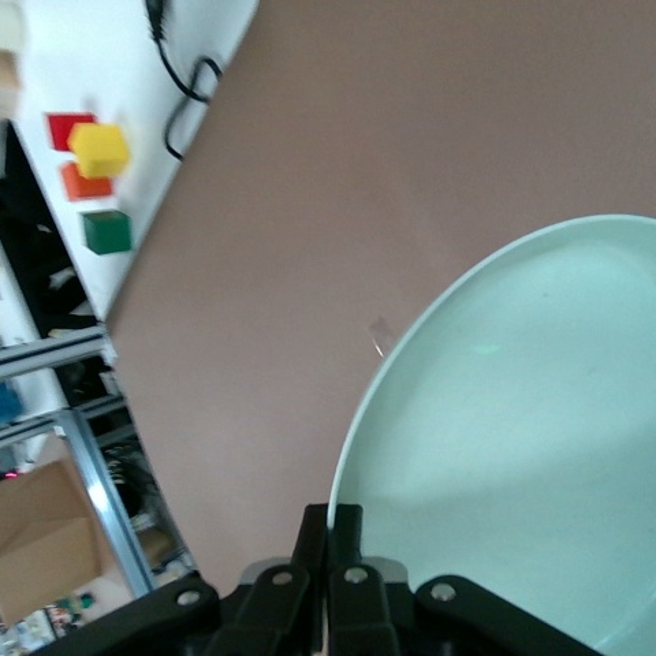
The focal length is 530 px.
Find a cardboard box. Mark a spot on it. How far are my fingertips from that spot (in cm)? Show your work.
Where the fingertips would meet: at (334, 534), depth ≈ 16.4 cm
Cardboard box: at (36, 541), depth ≈ 144.3 cm
Ahead = object depth − fingertip depth = 144.3 − 16.4 = 127.9 cm
Right of the fingertips ≈ -90.2 cm
Down from the fingertips ≈ 51.0 cm
Distance = √(ahead² + right² + down²) = √(127.9² + (-90.2)² + 51.0²) = 164.6 cm
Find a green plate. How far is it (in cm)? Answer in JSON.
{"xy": [570, 425], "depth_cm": 17.3}
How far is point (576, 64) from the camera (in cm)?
26.2
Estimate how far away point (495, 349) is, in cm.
15.9
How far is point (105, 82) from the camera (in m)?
0.655
